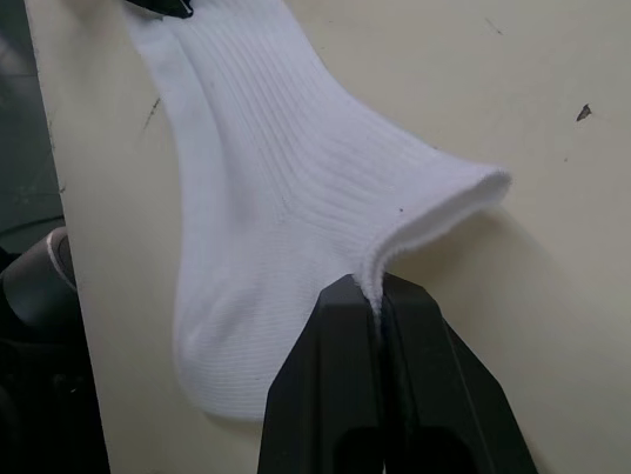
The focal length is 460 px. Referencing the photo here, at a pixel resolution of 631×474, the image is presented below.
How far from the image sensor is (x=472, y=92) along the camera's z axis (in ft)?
0.462

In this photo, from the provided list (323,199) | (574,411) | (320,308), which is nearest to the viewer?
(320,308)

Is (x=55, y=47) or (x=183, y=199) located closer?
(x=183, y=199)

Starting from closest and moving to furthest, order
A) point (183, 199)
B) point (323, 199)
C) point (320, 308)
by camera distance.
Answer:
point (320, 308) → point (323, 199) → point (183, 199)

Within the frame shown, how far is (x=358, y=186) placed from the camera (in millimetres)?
118

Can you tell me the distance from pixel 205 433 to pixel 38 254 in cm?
25.5

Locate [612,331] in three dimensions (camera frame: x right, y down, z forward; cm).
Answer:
(6.7, 2.1, 10.1)

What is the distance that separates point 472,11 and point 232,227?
0.376 feet

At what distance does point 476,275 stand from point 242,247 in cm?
6.2

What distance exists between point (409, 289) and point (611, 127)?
90 mm

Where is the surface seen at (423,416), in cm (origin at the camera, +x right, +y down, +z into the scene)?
(1.4, 2.3, 5.9)

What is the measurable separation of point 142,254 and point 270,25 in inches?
3.82

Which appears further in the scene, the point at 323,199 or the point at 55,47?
the point at 55,47

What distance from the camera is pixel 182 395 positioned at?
0.119m

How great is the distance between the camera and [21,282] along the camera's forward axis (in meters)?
0.302

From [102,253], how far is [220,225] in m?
0.045

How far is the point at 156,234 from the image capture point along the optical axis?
0.148 meters

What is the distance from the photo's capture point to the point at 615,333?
101 mm

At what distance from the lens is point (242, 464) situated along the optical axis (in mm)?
108

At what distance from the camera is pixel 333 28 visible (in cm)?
17.2

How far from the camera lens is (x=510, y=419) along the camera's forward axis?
60 millimetres

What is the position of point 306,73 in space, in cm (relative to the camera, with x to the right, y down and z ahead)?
(-0.3, -5.5, 15.6)
